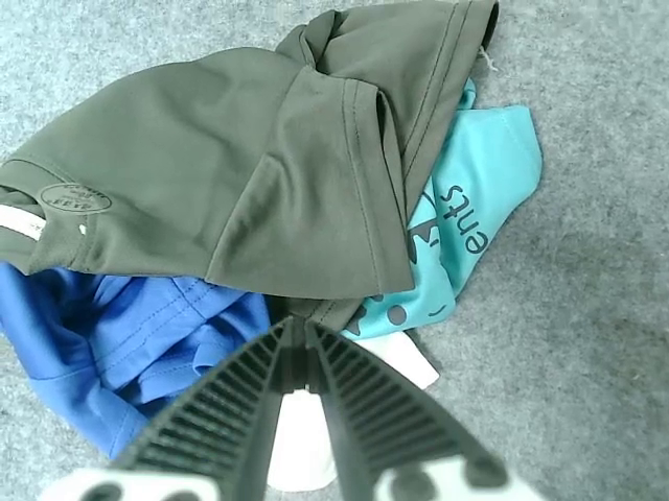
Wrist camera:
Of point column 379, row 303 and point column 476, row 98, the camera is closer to point column 379, row 303.
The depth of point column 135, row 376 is 22.9 centimetres.
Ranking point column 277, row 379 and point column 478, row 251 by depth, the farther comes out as point column 478, row 251.
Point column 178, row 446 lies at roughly 8.6 centimetres from the camera.
